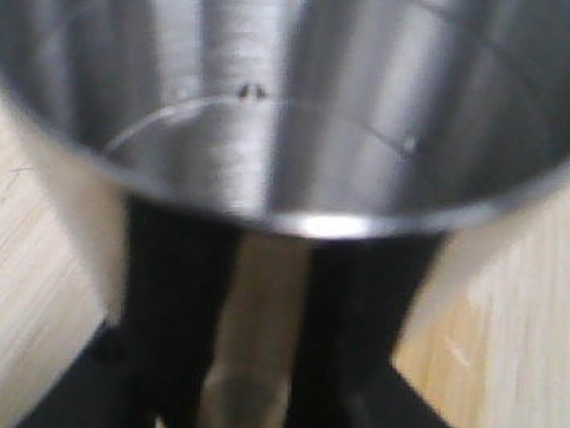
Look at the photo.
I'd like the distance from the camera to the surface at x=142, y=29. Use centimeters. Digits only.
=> 10.4
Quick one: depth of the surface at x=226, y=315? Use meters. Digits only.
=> 0.068
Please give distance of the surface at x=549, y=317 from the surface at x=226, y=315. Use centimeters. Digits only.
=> 15.1
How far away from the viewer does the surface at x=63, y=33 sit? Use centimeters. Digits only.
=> 9.2
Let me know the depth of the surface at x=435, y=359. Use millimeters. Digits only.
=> 185
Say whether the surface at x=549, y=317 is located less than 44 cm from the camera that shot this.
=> Yes.
